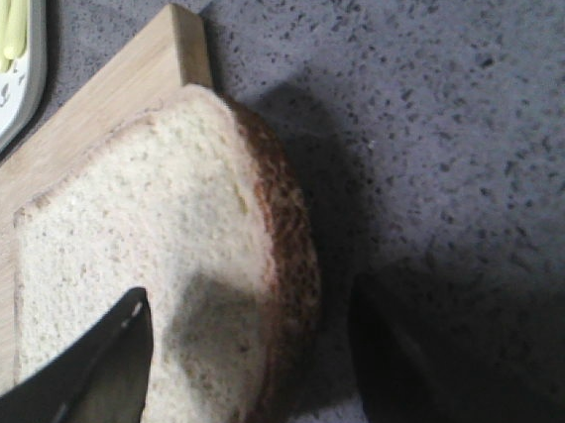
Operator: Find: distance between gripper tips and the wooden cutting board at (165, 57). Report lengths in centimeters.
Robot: 11.3
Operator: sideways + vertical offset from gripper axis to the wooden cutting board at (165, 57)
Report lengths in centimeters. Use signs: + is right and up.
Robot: -3.4, 5.1
